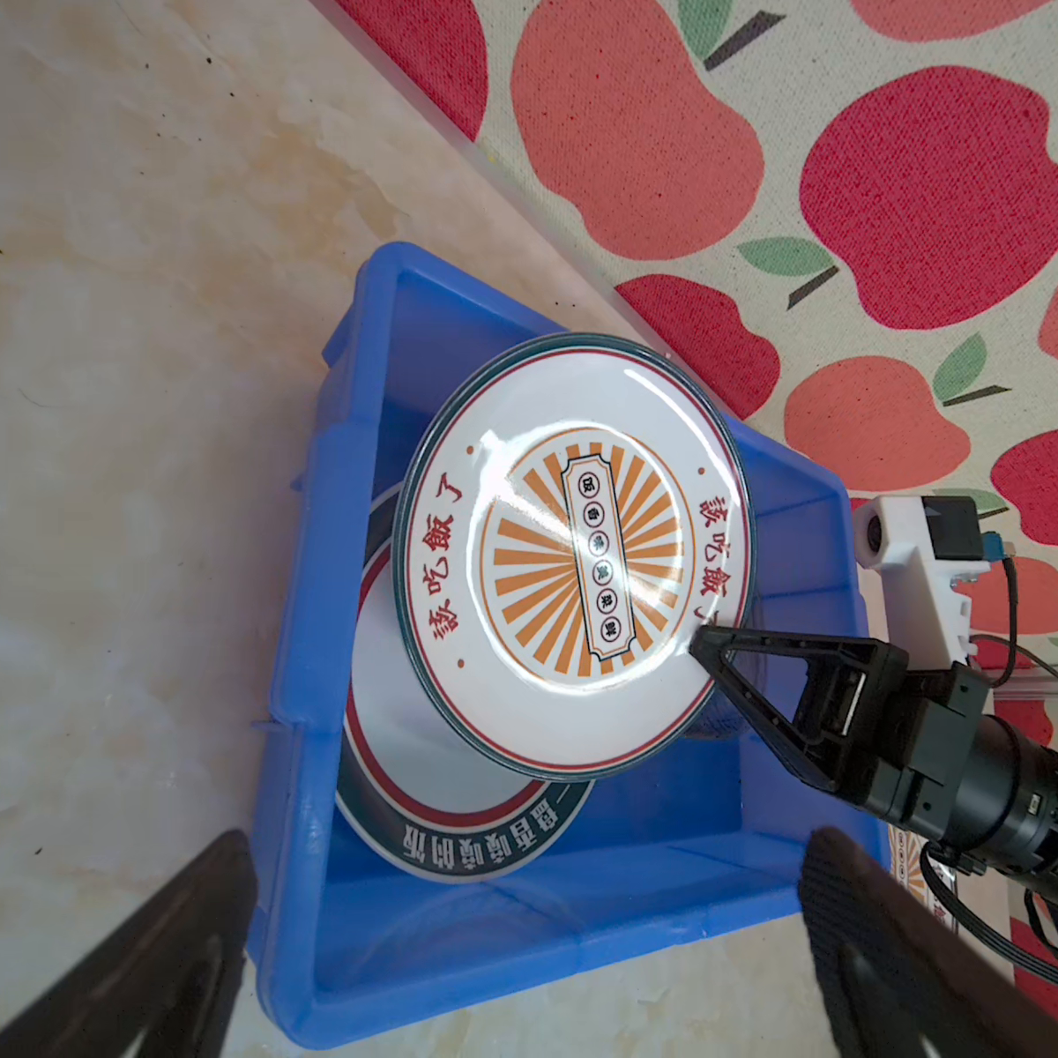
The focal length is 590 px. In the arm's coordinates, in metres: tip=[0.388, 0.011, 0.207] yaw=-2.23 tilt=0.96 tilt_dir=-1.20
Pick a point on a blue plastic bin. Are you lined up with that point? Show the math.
Blue plastic bin: pixel (376, 949)
Going straight down, the gripper lands at: (319, 799)
Gap right in the image ~ 0.032 m
Gap up in the image ~ -0.046 m
Image right, in the arm's axes = (cos(yaw), sin(yaw)) = (cos(-2.23), sin(-2.23)) = (-0.612, -0.790)
Image up, in the arm's axes = (-sin(yaw), cos(yaw)) = (0.790, -0.612)
Move = gap right * image right + gap up * image up = 0.032 * (-0.612, -0.790) + (-0.046) * (0.790, -0.612) = (-0.056, 0.003) m
New position = tip + move = (0.388, 0.011) + (-0.056, 0.003) = (0.332, 0.014) m
Distance to move = sqrt((-0.056)**2 + 0.003**2) = 0.056 m
Lined up (within 0.02 m)? 0.056 >= 0.02, so no
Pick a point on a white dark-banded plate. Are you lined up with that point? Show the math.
White dark-banded plate: pixel (570, 545)
Going straight down, the gripper lands at: (319, 799)
Gap right in the image ~ 0.102 m
Gap up in the image ~ 0.088 m
Image right, in the arm's axes = (cos(yaw), sin(yaw)) = (cos(-2.23), sin(-2.23)) = (-0.612, -0.790)
Image up, in the arm's axes = (-sin(yaw), cos(yaw)) = (0.790, -0.612)
Move = gap right * image right + gap up * image up = 0.102 * (-0.612, -0.790) + 0.088 * (0.790, -0.612) = (0.007, -0.134) m
New position = tip + move = (0.388, 0.011) + (0.007, -0.134) = (0.395, -0.123) m
Distance to move = sqrt(0.007**2 + (-0.134)**2) = 0.134 m
Lined up (within 0.02 m)? 0.134 >= 0.02, so no
